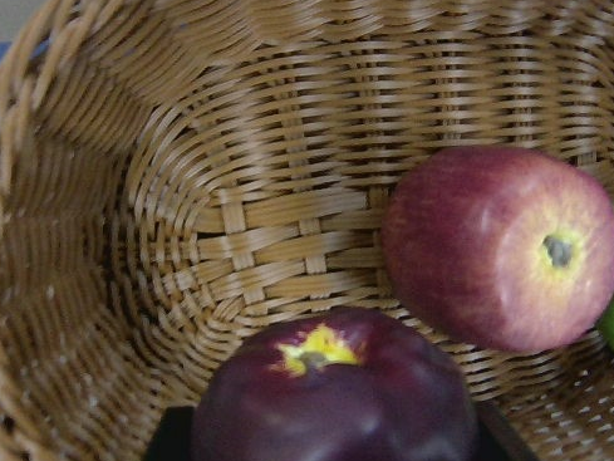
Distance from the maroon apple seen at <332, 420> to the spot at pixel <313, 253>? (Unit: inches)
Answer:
4.6 inches
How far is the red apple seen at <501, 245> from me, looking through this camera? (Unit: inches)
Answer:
7.3 inches
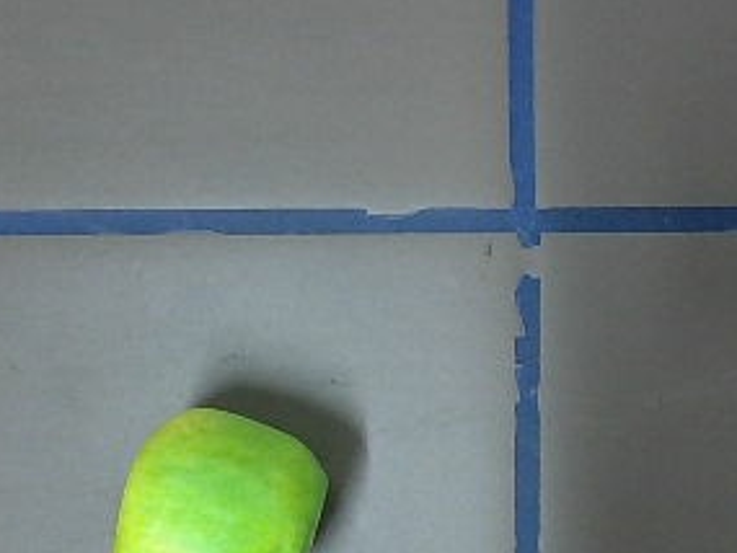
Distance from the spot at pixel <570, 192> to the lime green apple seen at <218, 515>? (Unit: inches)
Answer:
7.1 inches
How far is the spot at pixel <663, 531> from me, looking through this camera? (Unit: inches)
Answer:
18.5 inches
